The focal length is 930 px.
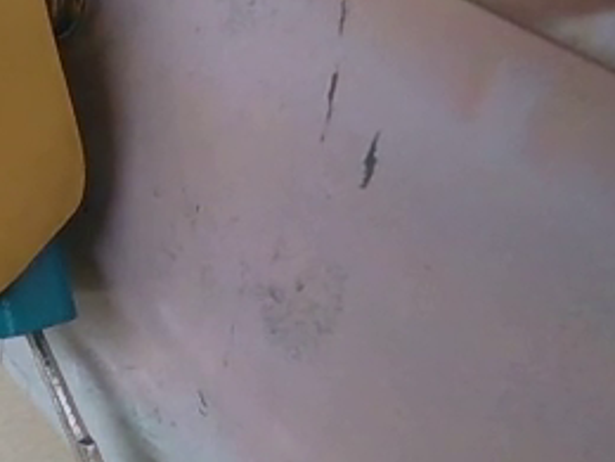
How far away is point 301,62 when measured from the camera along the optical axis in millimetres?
65

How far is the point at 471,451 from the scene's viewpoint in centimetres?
6.4

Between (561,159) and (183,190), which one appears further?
(183,190)

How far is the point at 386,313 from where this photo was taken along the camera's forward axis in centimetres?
6.5

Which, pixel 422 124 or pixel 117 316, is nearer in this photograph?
pixel 422 124

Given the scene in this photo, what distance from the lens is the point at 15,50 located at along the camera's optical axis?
0.068m

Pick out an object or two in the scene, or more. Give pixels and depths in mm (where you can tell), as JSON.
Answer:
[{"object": "tin", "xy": [474, 363], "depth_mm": 62}, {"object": "key", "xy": [76, 432]}, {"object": "padlock", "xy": [10, 297], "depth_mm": 82}]

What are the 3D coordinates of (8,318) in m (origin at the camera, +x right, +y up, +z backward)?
(-0.027, -0.008, -0.082)

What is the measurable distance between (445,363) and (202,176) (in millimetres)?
25

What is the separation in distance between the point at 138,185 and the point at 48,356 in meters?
0.024

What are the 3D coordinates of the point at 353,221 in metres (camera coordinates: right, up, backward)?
(0.003, 0.001, -0.065)

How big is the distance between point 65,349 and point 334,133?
47mm

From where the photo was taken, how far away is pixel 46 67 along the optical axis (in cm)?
7.2

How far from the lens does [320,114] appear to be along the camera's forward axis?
6.5 cm

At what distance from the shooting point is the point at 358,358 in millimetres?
69

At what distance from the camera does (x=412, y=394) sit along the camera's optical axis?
0.066 meters

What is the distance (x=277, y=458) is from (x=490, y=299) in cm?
2.9
